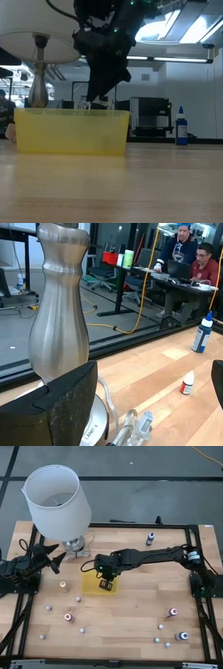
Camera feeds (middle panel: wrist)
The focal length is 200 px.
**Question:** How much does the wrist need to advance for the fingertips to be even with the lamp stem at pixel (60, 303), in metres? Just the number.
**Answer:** 0.064

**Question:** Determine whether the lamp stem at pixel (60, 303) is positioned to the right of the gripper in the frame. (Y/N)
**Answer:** N.

